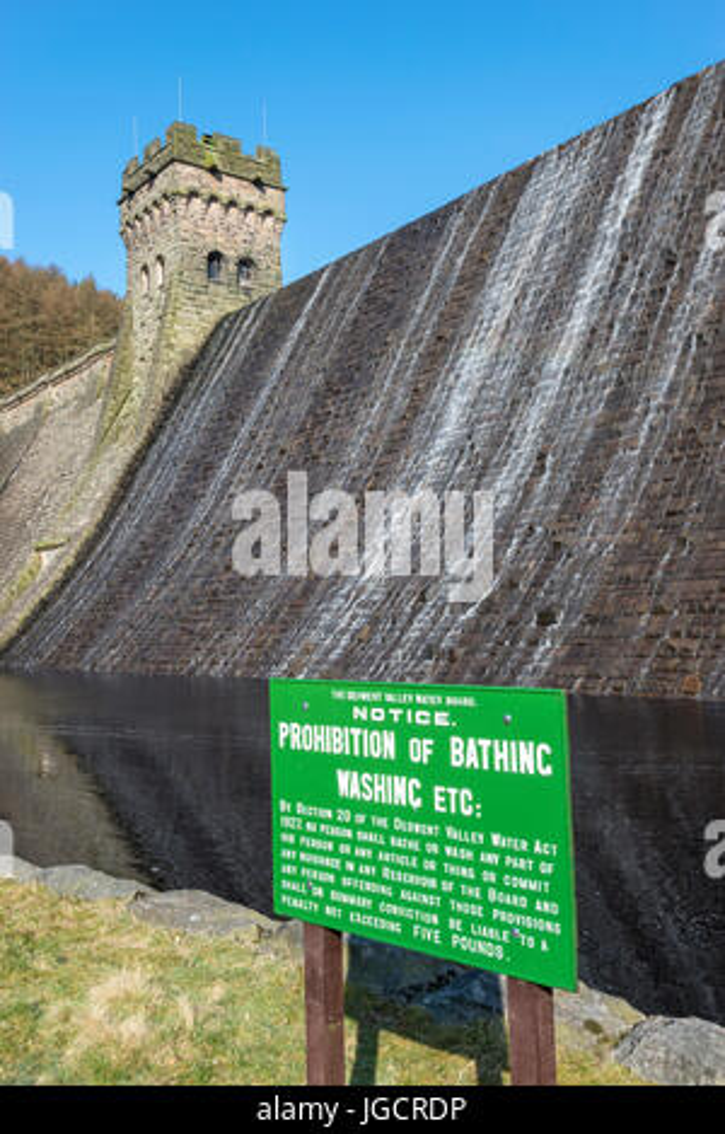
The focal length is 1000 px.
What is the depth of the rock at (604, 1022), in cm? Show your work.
Opposite edges: (556, 992), (638, 1023)
True span ≈ 36.0 cm
Span in the image = √((638 − 556)² + (1023 − 992)²) = 88 px
Distance from the camera = focal length × true span / span in the image = 1000 × 36.0 / 88 = 409.1 cm
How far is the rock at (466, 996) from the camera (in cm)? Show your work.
Opposite edges: (420, 996), (504, 999)
True span ≈ 37.1 cm
Span in the image = √((504 − 420)² + (999 − 996)²) = 84 px
Distance from the camera = focal length × true span / span in the image = 1000 × 37.1 / 84 = 441.7 cm
